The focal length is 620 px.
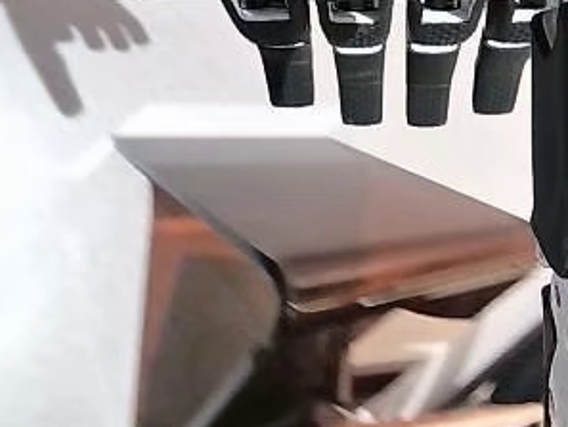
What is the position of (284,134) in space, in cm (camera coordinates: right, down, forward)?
(0.2, -9.2, 73.9)

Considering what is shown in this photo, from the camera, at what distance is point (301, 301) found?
361 mm

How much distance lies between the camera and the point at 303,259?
0.385m

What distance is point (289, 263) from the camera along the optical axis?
376mm

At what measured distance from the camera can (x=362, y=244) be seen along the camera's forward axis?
0.421m

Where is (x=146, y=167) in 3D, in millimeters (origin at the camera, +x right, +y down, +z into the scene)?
(-114, -40, 568)

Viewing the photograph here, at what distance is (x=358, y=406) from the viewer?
0.870 metres

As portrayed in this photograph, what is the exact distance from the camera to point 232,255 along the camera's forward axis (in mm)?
729

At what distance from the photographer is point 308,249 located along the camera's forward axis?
1.313ft

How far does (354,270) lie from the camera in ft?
1.272

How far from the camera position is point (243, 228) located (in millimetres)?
422
